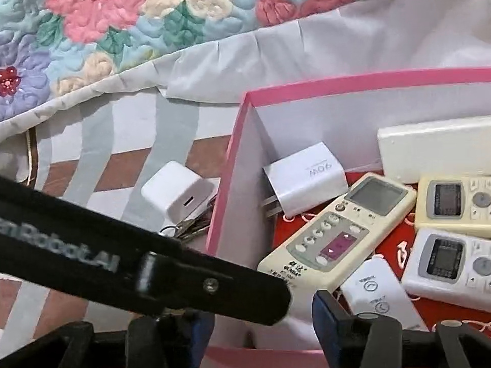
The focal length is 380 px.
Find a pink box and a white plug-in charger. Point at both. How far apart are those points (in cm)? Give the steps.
Pink box: pixel (272, 123), depth ≈ 30.9 cm
White plug-in charger: pixel (177, 191), depth ≈ 36.8 cm
Difference in the image plane ≈ 10.7 cm
Depth difference = 36.8 - 30.9 = 5.9 cm
Total distance = sqrt(difference in the image plane^2 + depth difference^2) = sqrt(10.7^2 + 5.9^2) = 12.2 cm
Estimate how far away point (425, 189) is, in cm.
28.8
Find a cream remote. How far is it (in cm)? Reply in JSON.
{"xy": [479, 274], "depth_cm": 22.2}
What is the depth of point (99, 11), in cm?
41.1
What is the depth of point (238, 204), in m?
0.251
